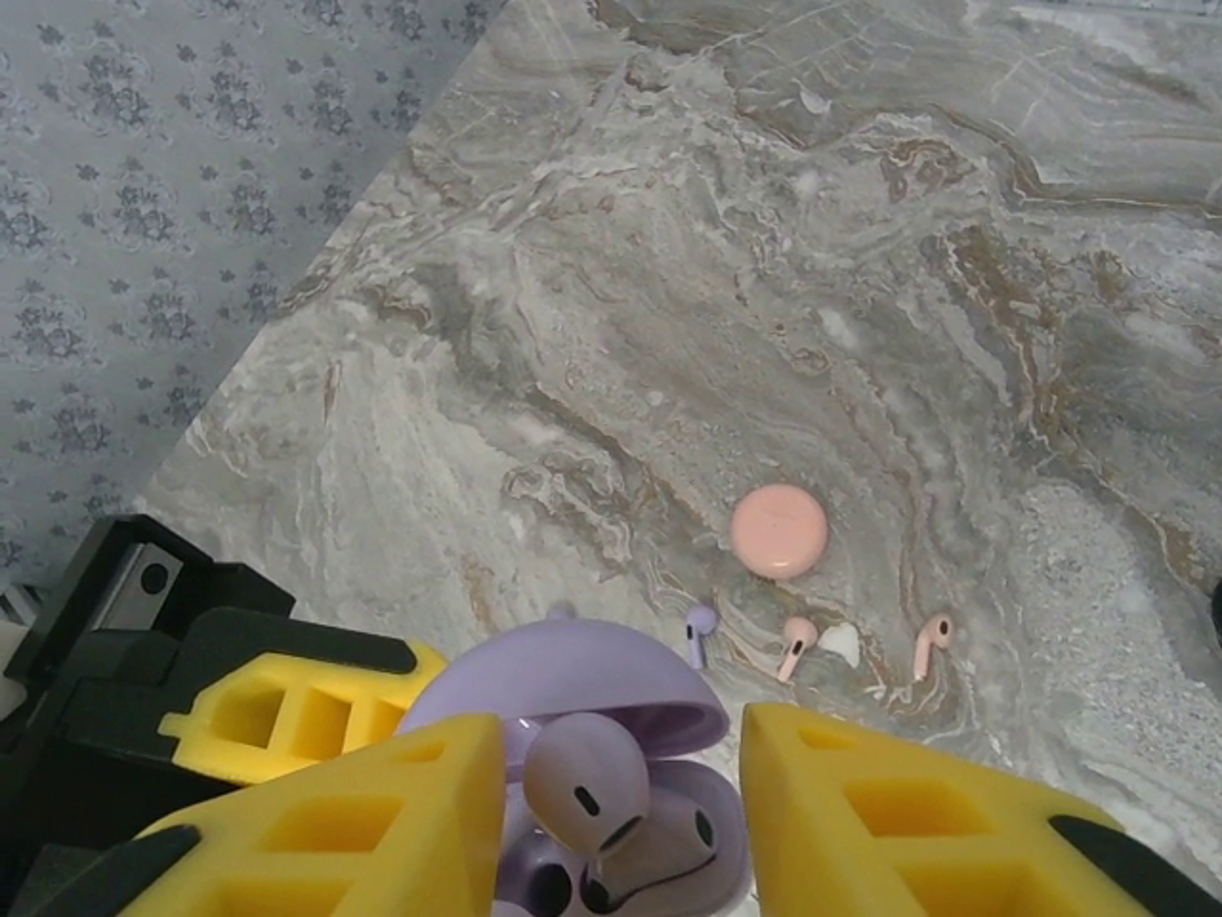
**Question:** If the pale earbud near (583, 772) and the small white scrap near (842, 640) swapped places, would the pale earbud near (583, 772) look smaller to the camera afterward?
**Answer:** Yes.

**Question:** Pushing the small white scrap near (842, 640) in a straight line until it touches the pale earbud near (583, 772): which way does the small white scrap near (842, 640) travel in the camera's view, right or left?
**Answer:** Left.

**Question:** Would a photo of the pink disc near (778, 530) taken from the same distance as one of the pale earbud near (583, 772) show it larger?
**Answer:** Yes.

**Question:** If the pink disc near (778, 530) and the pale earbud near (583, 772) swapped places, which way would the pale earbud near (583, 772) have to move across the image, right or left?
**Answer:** Right.

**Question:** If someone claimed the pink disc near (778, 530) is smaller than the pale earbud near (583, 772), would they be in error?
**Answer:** Yes.

